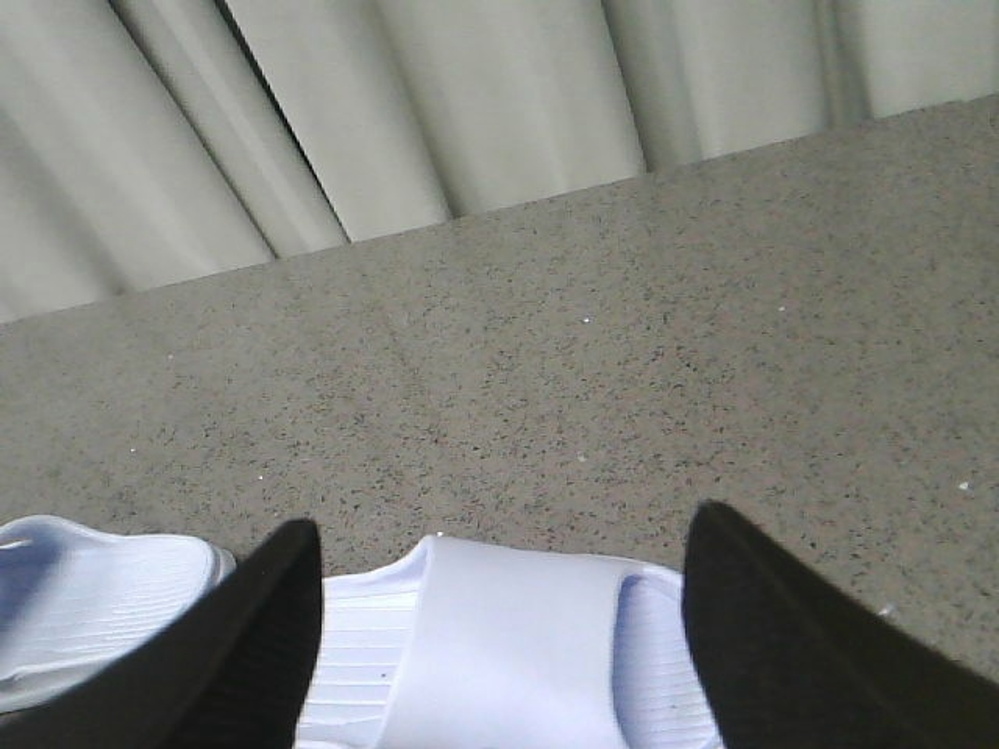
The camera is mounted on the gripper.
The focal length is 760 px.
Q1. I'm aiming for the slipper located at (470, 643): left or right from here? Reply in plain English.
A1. For alignment with the slipper located at (470, 643), the direction of travel is left.

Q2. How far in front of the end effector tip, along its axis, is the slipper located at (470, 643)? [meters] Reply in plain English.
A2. The forward offset of the slipper located at (470, 643) from the gripper's fingertips along the tool axis is 0.125 m.

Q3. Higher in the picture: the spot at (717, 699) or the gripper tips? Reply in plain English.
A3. The gripper tips are higher in the picture.

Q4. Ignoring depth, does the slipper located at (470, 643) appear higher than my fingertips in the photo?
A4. No.

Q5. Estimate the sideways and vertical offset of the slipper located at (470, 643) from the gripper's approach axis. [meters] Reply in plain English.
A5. The sideways and vertical offset from the gripper's axis to the slipper located at (470, 643) is 0.011 m left and 0.123 m down.

